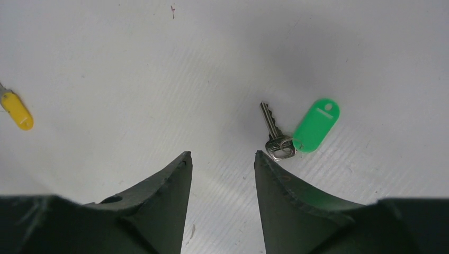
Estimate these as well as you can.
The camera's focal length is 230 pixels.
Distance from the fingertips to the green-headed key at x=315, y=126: 8.8 centimetres.
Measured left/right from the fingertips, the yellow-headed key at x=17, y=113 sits 24.1 centimetres left.
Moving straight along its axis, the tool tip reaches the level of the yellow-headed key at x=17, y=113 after 10.1 centimetres.
